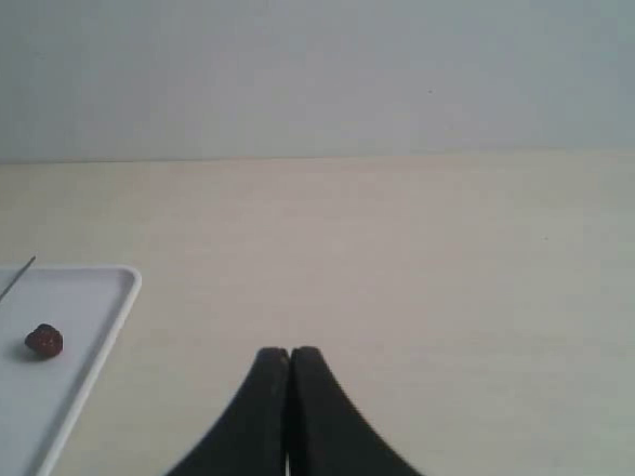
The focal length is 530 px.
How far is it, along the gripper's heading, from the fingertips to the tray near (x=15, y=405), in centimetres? 20.5 centimetres
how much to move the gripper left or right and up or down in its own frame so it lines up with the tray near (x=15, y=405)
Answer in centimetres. left: 18.4 centimetres / down: 16.0 centimetres
